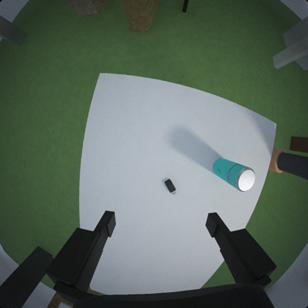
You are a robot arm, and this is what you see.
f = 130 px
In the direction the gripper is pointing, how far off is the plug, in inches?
roughly 9.4 inches

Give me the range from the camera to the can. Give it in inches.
roughly 9.4 inches

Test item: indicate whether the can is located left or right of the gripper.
right

